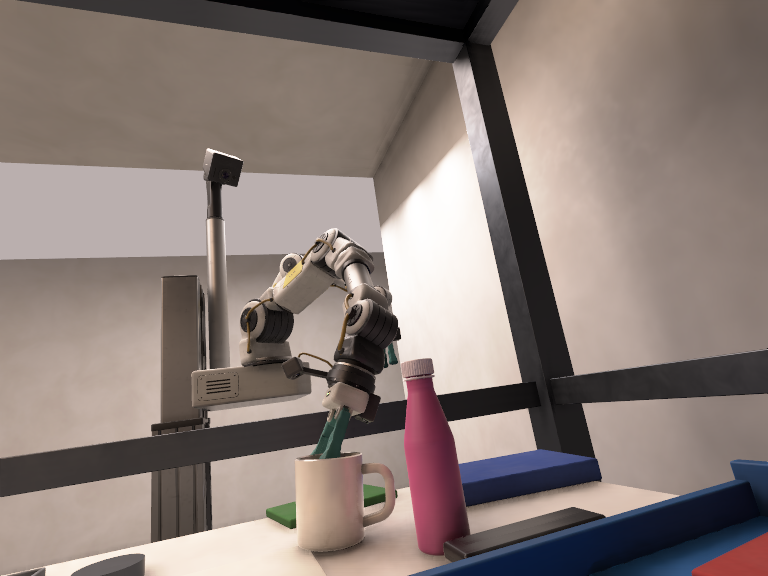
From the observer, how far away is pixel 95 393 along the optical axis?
12.188ft

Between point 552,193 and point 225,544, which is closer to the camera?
point 225,544

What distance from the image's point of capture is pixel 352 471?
45.6cm

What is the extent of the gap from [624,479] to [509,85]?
59.84 inches

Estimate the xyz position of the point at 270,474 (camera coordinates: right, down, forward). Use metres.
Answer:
(-1.077, 1.769, 3.943)

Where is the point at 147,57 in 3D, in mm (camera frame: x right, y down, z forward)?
(-1190, -1160, 2092)

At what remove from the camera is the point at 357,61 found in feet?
7.544

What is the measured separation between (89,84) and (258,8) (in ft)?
5.663

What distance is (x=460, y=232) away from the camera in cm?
216.9

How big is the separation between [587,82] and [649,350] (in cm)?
86.8

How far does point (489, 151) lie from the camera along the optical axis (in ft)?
3.791

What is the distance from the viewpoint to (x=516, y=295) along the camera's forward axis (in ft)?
3.516

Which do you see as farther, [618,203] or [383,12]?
[618,203]

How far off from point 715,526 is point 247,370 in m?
0.843

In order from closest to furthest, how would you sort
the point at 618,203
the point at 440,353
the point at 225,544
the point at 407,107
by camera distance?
the point at 225,544, the point at 618,203, the point at 440,353, the point at 407,107

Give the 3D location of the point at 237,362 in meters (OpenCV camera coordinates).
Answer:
(-1.461, 0.743, 4.145)

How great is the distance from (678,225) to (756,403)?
18.03 inches

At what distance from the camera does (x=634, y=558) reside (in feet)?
0.993

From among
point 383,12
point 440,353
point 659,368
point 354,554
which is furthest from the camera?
point 440,353

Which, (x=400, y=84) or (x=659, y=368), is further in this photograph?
(x=400, y=84)

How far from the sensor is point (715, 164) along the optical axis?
3.290 feet

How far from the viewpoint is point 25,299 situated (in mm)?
3764

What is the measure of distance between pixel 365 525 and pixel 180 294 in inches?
32.23
